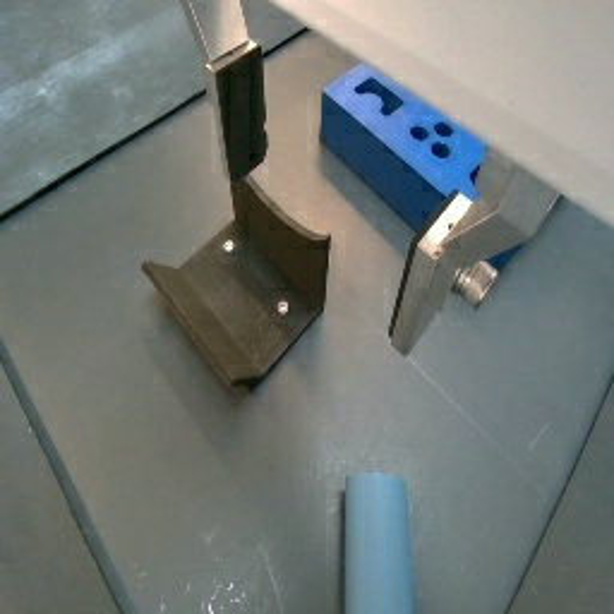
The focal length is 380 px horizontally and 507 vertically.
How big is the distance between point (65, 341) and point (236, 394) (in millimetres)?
157

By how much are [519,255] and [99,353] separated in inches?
15.88

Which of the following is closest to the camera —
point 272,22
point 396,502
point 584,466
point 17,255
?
point 396,502

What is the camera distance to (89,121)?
16.40 inches

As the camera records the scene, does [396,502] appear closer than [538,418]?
Yes

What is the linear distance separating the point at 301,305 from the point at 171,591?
0.619 feet

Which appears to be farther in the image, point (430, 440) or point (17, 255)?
point (17, 255)

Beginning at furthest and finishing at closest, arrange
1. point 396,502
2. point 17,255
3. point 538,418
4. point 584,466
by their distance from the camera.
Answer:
point 17,255
point 538,418
point 584,466
point 396,502

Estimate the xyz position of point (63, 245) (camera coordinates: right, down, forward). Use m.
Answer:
(-0.237, -0.046, 0.371)

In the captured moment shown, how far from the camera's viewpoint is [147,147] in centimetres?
43.8

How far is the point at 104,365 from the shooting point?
0.315m

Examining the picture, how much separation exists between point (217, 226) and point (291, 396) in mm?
162

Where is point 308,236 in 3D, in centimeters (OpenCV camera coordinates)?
(0.6, -4.2, 29.5)

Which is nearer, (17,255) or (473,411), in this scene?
(473,411)

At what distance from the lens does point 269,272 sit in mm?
351

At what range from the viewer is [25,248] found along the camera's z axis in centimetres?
37.0

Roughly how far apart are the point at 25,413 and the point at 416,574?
1.009ft

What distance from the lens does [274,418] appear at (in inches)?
11.71

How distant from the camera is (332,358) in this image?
0.322 metres

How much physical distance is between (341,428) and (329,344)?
0.058 meters

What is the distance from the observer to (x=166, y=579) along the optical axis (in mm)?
248

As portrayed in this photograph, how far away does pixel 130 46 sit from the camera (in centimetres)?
43.6

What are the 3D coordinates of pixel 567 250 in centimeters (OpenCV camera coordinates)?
(27.3, -4.3, 37.9)
